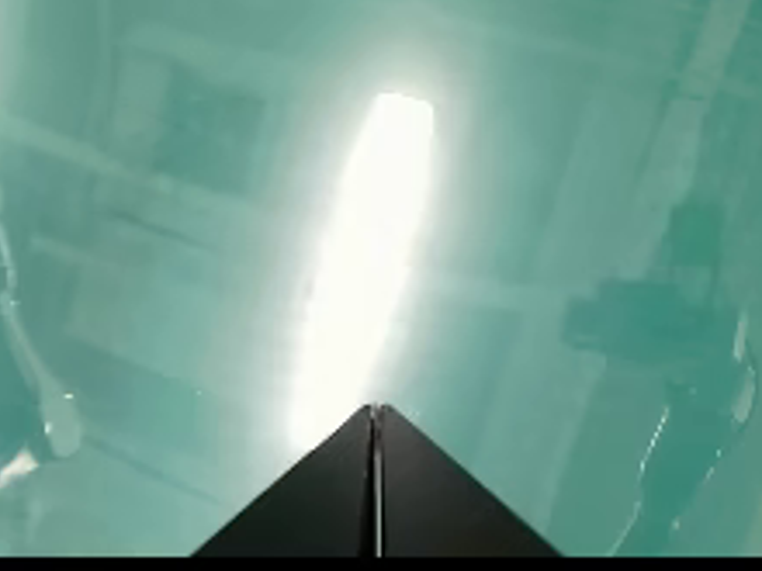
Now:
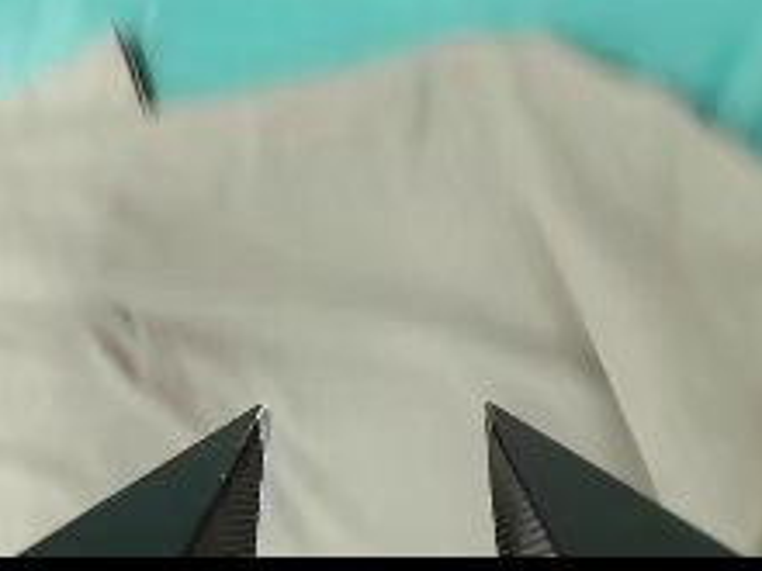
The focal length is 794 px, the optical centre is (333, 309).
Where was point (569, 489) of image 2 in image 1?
on the gripper
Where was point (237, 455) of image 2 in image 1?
on the gripper
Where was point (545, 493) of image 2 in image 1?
on the gripper
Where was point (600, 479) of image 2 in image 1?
on the gripper
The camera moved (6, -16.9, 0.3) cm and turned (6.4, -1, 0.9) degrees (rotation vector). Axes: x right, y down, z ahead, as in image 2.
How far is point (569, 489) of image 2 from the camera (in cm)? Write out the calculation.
Same point in image 1: it moves with the camera, so can't triangulate
Estimated depth ~ 12.4 cm
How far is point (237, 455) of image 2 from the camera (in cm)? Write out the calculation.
Same point in image 1: it moves with the camera, so can't triangulate
Estimated depth ~ 14.1 cm
